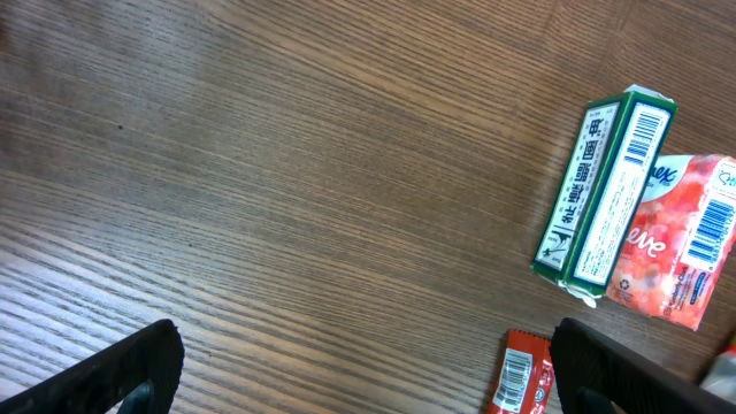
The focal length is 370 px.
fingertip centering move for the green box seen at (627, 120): 11.7 cm to the right, 3.4 cm up
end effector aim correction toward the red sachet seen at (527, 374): 8.8 cm to the right, 10.0 cm down
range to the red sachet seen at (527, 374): 20.4 cm
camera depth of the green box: 16.7 cm
